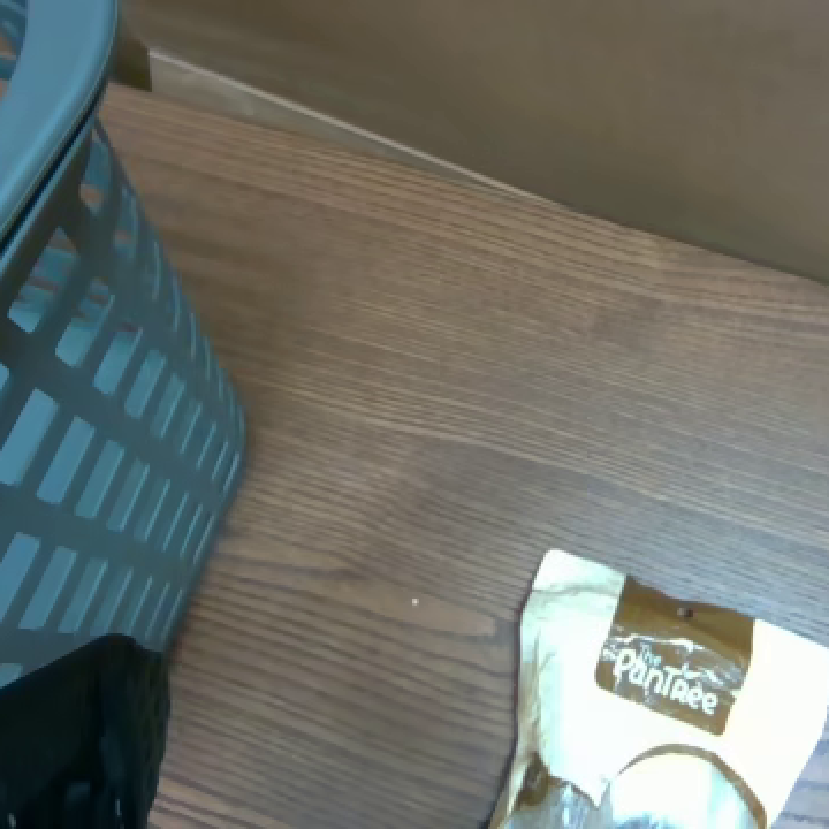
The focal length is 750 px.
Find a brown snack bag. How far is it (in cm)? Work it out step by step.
Position in the image: (675, 691)
Edges: (519, 688), (819, 731)
Size in pixels = sqrt((819 - 519)^2 + (731 - 688)^2) = 303 px
Actual size: about 14.8 cm
Distance = focal length * actual size / size in pixels = 750 * 14.8 / 303 = 36.6 cm
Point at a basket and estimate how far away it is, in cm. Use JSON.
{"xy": [10, 413], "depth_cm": 18.7}
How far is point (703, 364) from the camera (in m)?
0.45
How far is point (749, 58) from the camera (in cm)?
36.5
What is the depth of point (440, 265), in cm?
46.7
